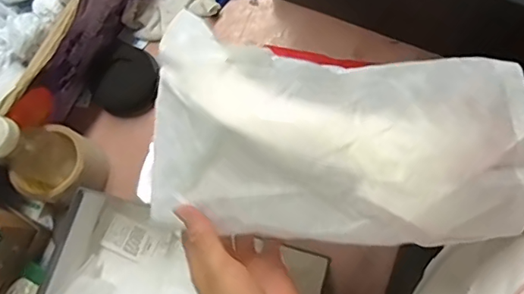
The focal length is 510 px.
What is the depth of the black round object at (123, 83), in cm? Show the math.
Opposite edges: (122, 41), (122, 118)
Real span ≈ 10.5 cm
Span in pixels = 118 − 41 = 77 px
Depth = focal length × real span / span in pixels = 510 × 10.5 / 77 = 69.5 cm
